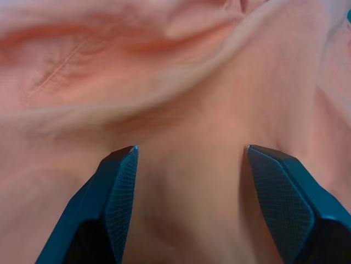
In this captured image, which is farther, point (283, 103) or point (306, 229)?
point (283, 103)

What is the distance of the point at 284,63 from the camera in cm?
11.2

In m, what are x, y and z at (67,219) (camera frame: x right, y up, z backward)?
(-0.030, -0.024, -0.060)

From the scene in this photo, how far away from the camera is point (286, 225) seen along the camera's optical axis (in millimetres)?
70

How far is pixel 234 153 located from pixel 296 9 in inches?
3.49

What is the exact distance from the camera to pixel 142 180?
0.317ft

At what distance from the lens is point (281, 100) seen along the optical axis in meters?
0.107

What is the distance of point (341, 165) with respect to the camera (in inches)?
3.80

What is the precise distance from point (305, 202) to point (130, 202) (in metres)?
0.059

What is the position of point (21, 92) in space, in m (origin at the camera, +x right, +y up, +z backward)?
(-0.072, 0.019, -0.099)

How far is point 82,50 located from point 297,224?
4.57 inches

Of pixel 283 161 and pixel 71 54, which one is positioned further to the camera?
pixel 71 54

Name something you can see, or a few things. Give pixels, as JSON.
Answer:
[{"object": "shorts", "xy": [181, 99]}]

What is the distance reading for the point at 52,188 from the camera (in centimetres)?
8.9

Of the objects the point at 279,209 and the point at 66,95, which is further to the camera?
the point at 66,95

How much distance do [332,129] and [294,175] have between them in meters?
0.048

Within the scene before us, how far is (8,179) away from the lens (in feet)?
0.279

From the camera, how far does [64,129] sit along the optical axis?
0.311 feet
